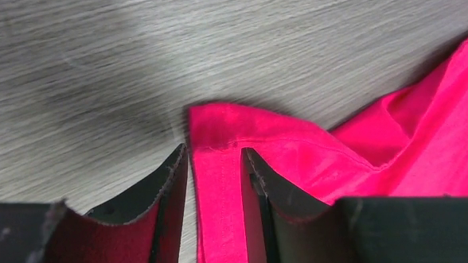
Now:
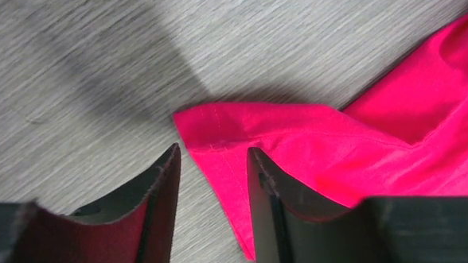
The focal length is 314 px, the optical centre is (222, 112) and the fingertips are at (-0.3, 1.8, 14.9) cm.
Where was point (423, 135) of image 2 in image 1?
[380, 164]
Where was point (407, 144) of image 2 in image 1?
[371, 165]
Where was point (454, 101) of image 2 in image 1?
[398, 147]
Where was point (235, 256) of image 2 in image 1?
out of view
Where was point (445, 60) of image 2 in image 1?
[391, 116]
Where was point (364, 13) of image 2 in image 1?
[353, 62]
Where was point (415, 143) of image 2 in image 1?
[376, 167]
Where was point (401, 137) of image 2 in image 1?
[367, 159]
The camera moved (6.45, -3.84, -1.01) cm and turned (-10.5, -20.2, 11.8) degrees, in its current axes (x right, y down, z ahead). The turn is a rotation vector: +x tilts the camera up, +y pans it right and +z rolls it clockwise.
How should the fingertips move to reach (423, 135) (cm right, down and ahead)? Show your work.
Same point in image 1: (380, 164)
Lens distortion: small
Corrected for the turn = (380, 164) rotated by (10.5, 20.2, -11.8) degrees = (560, 55)
Parallax in x = 560 − 423 = 137 px
Pixels from centre = 560 − 222 = 338 px
Depth = (focal length × move right − pixels from centre × move ahead) / parallax = (314 × 6.45 − 338 × (-1.01)) / 137 = (2025.3 − (-341.38)) / 137 = 2366.68 / 137 = 17.3 cm
Right of the camera = (x − centre x) × depth / focal length = (423 − 222) × 17.3 / 314 = 11.1 cm
Down from the camera = (y − centre y) × depth / focal length = (135 − 112) × 17.3 / 314 = 1.3 cm
From the fingertips = (right, down, depth) − fingertips = (11.1, 1.3, 17.3) − (-0.3, 1.8, 14.9) = (11.4, -0.5, 2.4) cm
Between the fingers? no
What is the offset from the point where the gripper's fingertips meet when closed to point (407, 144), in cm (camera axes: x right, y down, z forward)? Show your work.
Same point in image 1: (371, 165)
Lens distortion: small
Corrected for the turn = (371, 165) rotated by (10.5, 20.2, -11.8) degrees = (545, 59)
Parallax in x = 545 − 407 = 138 px
Pixels from centre = 545 − 222 = 323 px
Depth = (focal length × move right − pixels from centre × move ahead) / parallax = (314 × 6.45 − 323 × (-1.01)) / 138 = (2025.3 − (-326.23)) / 138 = 2351.53 / 138 = 17.0 cm
Right of the camera = (x − centre x) × depth / focal length = (407 − 222) × 17.0 / 314 = 10.0 cm
Down from the camera = (y − centre y) × depth / focal length = (144 − 112) × 17.0 / 314 = 1.7 cm
From the fingertips = (right, down, depth) − fingertips = (10.0, 1.7, 17.0) − (-0.3, 1.8, 14.9) = (10.3, -0.1, 2.1) cm
Between the fingers? no
